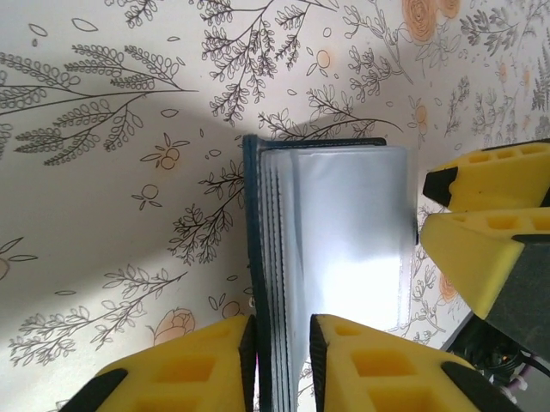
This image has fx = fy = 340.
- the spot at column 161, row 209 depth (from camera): 12.8 cm
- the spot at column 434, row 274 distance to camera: 25.8 cm
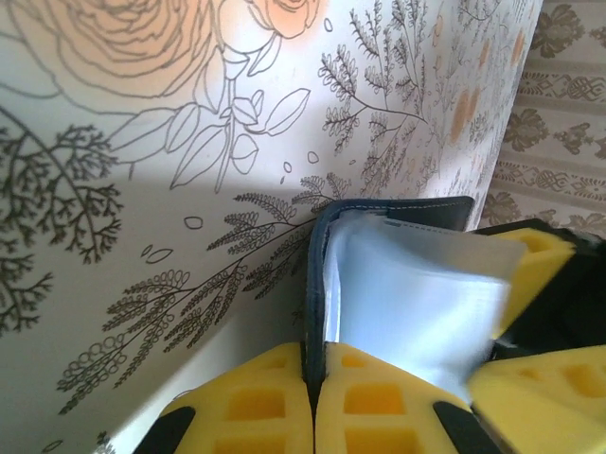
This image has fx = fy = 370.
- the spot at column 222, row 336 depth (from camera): 10.3 cm
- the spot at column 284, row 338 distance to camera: 13.6 cm
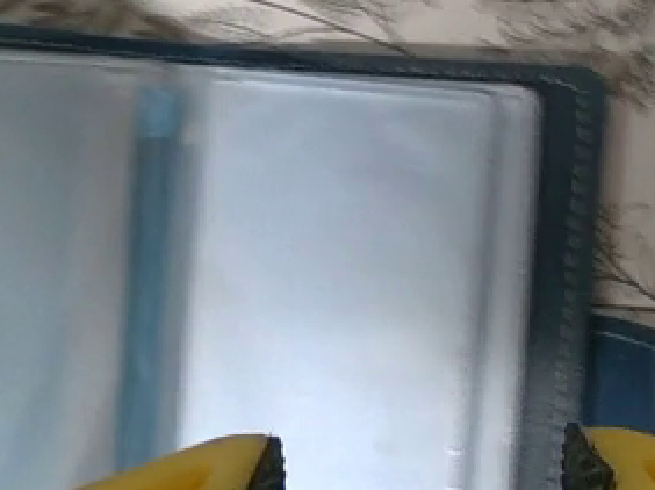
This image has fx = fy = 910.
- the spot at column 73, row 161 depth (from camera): 17.6 cm
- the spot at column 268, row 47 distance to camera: 17.2 cm
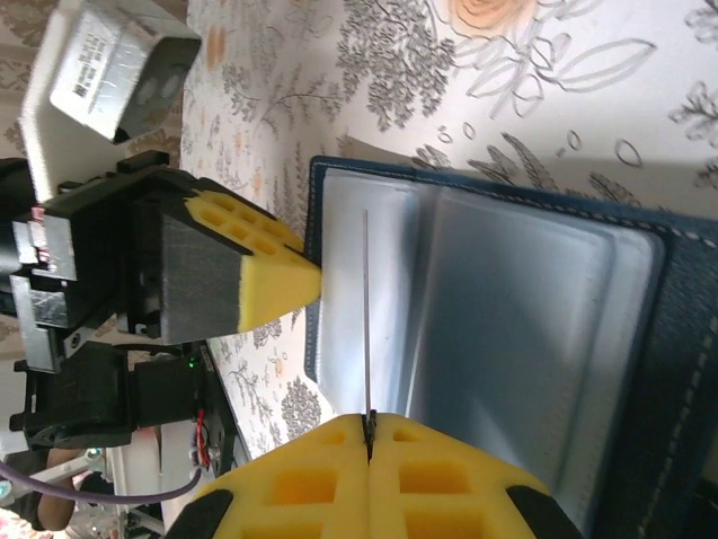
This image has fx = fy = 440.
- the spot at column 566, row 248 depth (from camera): 9.3 cm
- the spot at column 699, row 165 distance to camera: 7.8 cm
